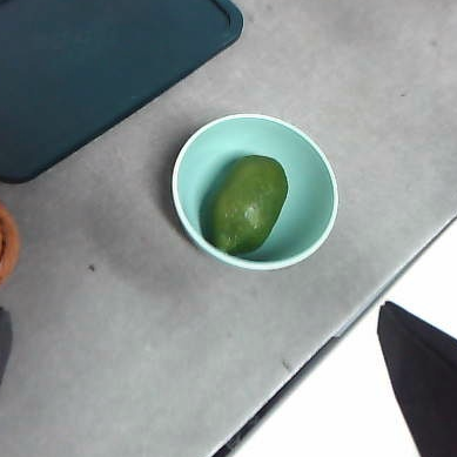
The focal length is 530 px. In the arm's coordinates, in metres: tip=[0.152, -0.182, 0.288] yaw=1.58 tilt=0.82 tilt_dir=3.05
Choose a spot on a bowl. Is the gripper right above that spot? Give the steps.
Bowl: pixel (311, 190)
Going straight down, the gripper lands at: (157, 408)
Offset right in the image ~ 0.110 m
Offset up in the image ~ 0.149 m
Image right, in the arm's axes = (cos(yaw), sin(yaw)) = (cos(1.58), sin(1.58)) = (-0.009, 1.000)
Image up, in the arm's axes = (-sin(yaw), cos(yaw)) = (-1.000, -0.009)
Move = offset right * image right + offset up * image up = 0.110 * (-0.009, 1.000) + 0.149 * (-1.000, -0.009) = (-0.150, 0.109) m
Target = tip + move = (0.152, -0.182) + (-0.150, 0.109) = (0.002, -0.073) m
Distance to move = sqrt((-0.150)**2 + 0.109**2) = 0.185 m
Lined up (within 0.02 m)? 0.185 >= 0.02, so no
